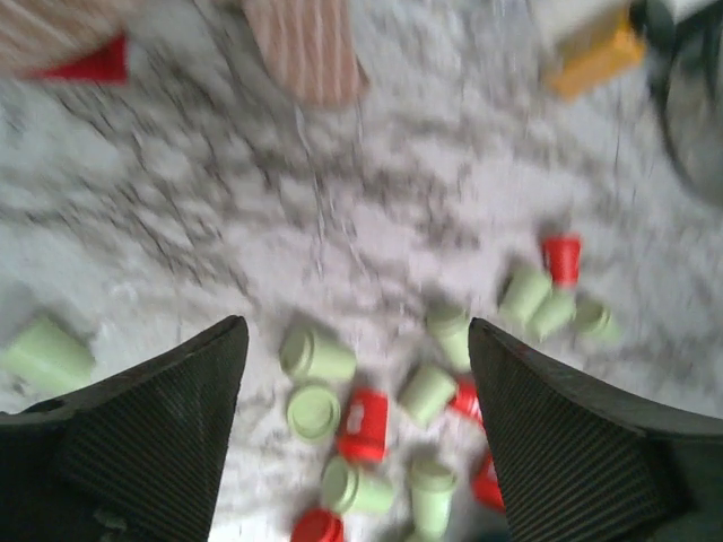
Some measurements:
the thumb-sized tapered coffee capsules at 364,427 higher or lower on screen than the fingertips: lower
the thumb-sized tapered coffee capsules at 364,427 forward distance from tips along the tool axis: 25 mm
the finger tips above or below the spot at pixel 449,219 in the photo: below
